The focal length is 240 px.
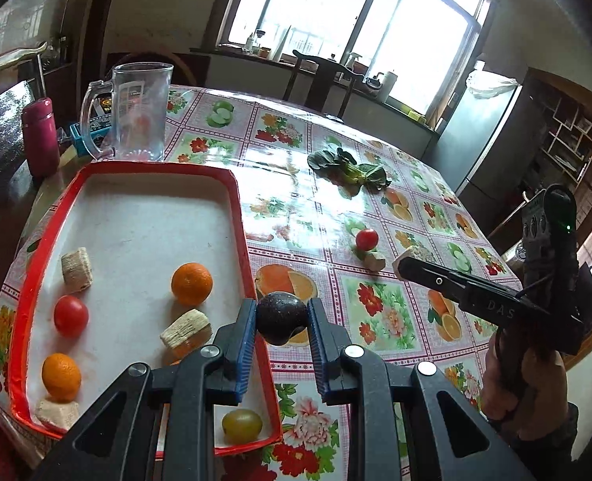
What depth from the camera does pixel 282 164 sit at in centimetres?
40.7

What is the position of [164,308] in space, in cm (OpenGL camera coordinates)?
(-11.0, -5.8, -17.8)

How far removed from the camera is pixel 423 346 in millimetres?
247

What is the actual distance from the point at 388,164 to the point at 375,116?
1226 millimetres

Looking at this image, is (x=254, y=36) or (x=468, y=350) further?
(x=254, y=36)

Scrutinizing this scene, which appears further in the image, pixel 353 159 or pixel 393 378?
pixel 353 159

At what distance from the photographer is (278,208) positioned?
0.33 metres

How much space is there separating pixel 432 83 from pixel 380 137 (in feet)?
2.31

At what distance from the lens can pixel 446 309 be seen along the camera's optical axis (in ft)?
1.01

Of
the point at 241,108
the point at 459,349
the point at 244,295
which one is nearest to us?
the point at 244,295

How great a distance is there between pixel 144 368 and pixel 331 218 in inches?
12.53

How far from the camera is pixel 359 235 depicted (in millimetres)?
322

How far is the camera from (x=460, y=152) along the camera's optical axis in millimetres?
1342

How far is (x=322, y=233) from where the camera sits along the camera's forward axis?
322 mm

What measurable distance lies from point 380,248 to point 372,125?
1.53 metres

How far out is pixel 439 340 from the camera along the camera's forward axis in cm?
26.1

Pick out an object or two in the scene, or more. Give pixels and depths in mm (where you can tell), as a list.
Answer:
- red tomato (70,315)
- red tray (154,227): 229 mm
- clear plastic jug (137,112)
- dark purple plum (280,317): 116 mm
- green grape (242,425): 123 mm
- pink bottle (41,135)

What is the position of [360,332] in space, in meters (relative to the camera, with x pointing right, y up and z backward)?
(0.068, -0.095, -0.235)
